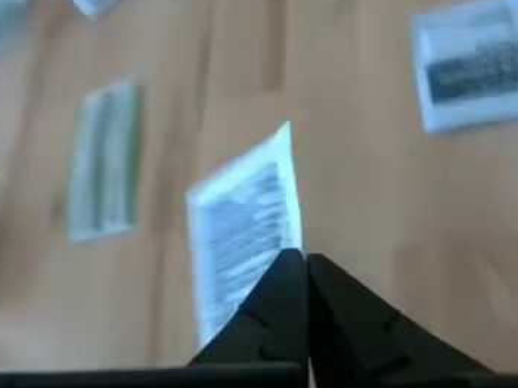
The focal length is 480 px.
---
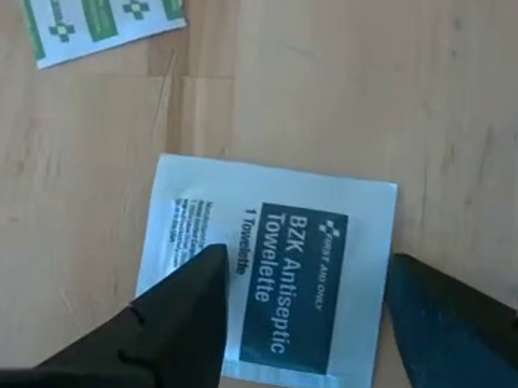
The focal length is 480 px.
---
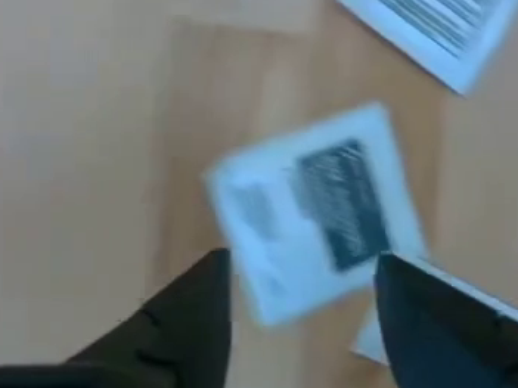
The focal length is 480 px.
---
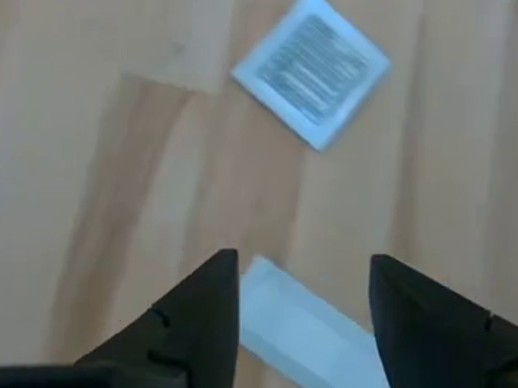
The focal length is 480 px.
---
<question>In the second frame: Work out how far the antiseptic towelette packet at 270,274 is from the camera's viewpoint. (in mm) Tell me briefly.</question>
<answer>Maybe 112 millimetres.</answer>
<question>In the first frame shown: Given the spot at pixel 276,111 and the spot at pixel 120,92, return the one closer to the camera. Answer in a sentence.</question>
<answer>I'd say the spot at pixel 276,111.</answer>
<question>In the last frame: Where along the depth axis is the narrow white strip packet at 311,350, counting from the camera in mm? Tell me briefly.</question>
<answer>199 millimetres from the camera.</answer>
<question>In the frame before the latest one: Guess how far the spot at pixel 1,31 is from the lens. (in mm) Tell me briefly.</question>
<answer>121 millimetres or so.</answer>
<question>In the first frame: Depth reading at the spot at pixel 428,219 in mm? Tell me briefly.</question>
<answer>Maybe 171 millimetres.</answer>
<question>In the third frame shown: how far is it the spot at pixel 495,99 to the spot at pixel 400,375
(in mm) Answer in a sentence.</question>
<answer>The distance is about 99 millimetres.</answer>
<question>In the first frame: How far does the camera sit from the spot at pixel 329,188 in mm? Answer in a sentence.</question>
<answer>It's roughly 193 millimetres from the lens.</answer>
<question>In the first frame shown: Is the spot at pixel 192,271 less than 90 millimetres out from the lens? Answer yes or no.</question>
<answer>No</answer>
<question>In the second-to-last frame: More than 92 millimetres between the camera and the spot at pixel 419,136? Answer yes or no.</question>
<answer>Yes</answer>
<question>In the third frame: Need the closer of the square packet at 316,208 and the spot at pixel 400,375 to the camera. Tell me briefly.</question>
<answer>Going with the spot at pixel 400,375.</answer>
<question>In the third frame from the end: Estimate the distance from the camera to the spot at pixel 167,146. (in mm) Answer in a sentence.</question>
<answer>Its depth is about 117 millimetres.</answer>
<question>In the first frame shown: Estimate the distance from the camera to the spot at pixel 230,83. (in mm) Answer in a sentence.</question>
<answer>It's about 237 millimetres away.</answer>
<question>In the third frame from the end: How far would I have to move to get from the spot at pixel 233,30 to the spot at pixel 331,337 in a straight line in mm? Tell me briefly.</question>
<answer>Straight line: 76 millimetres.</answer>
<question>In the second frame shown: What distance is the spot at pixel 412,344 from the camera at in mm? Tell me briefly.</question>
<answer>92 millimetres.</answer>
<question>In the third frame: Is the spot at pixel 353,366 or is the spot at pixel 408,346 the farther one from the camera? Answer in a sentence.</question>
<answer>The spot at pixel 353,366 is further.</answer>
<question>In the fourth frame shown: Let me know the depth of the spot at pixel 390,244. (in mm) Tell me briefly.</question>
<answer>210 millimetres or so.</answer>
